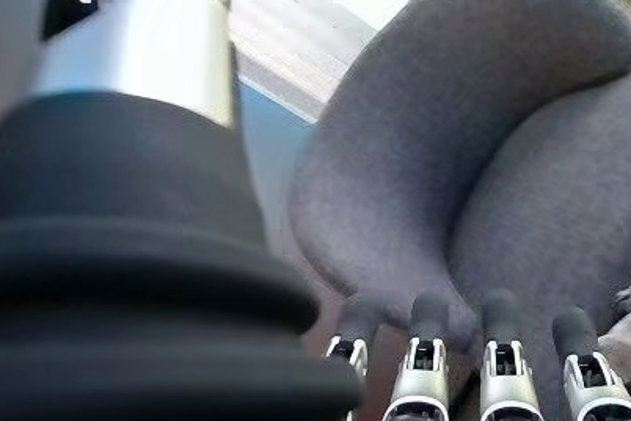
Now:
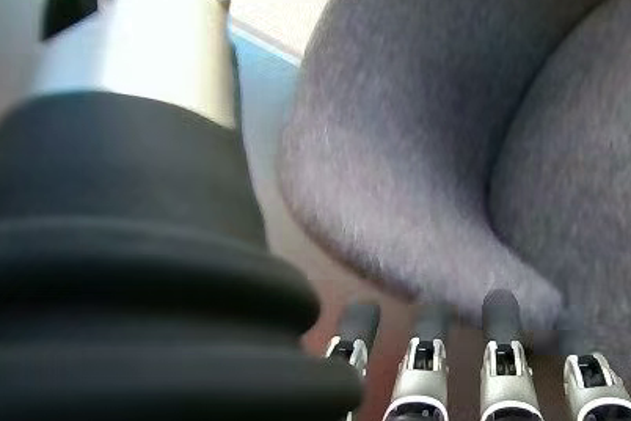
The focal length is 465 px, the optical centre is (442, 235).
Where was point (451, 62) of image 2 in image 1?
[429, 134]
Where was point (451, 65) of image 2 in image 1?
[428, 137]
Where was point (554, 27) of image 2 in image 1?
[509, 117]
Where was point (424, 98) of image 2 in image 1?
[405, 160]
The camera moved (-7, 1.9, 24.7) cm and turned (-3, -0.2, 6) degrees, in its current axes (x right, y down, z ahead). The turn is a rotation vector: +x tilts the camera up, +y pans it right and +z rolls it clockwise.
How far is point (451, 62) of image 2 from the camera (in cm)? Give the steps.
Same point in image 1: (429, 134)
Lens distortion: small
Corrected for the turn = (429, 134) rotated by (3, 0.2, -6) degrees = (419, 110)
Parallax in y = 110 - 62 = 48 px
Pixels from centre = 110 - 235 = -125 px
Depth = (focal length · move down - pixels from centre · move ahead) / parallax = (465 · 1.9 - (-125) · 24.7) / 48 = (883.5 - (-3087.5)) / 48 = 3971 / 48 = 82.7 cm
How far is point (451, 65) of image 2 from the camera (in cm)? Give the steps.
Same point in image 1: (428, 137)
Lens distortion: small
Corrected for the turn = (428, 137) rotated by (3, 0.2, -6) degrees = (418, 113)
Parallax in y = 113 - 65 = 48 px
Pixels from centre = 113 - 235 = -122 px
Depth = (focal length · move down - pixels from centre · move ahead) / parallax = (465 · 1.9 - (-122) · 24.7) / 48 = (883.5 - (-3013.4)) / 48 = 3896.9 / 48 = 81.2 cm
